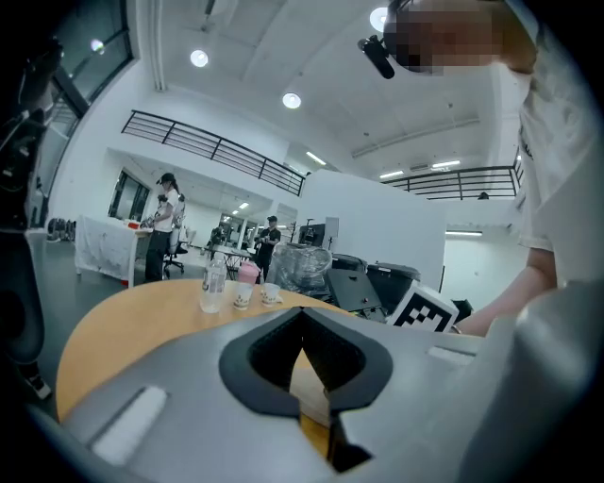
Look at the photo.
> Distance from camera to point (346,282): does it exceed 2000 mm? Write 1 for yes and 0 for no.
0
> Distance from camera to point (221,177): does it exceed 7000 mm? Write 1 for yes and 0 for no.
0
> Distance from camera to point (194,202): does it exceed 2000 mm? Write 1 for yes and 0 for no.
1
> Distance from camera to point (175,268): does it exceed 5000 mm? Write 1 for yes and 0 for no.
0
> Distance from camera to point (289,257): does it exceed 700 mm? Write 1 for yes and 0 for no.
1
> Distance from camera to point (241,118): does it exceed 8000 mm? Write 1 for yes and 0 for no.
0
